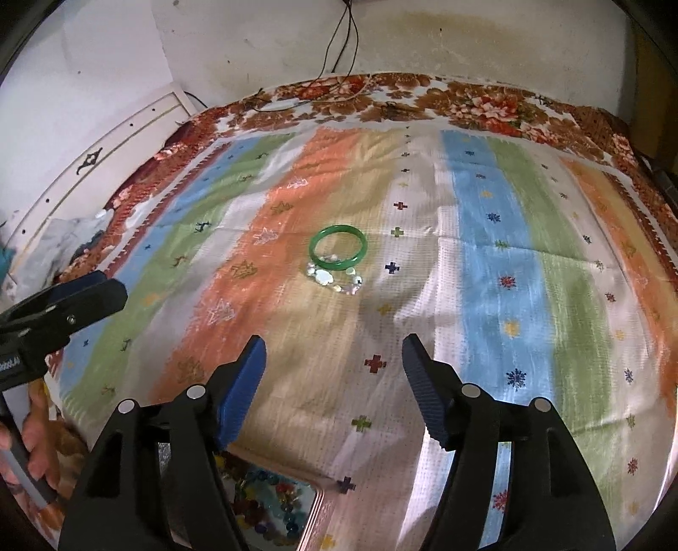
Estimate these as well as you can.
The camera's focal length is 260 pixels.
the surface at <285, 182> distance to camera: 461 mm.
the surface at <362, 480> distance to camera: 159 mm.
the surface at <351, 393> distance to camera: 215 mm.
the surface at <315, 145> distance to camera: 543 mm.
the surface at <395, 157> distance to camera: 463 mm.
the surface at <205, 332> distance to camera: 279 mm.
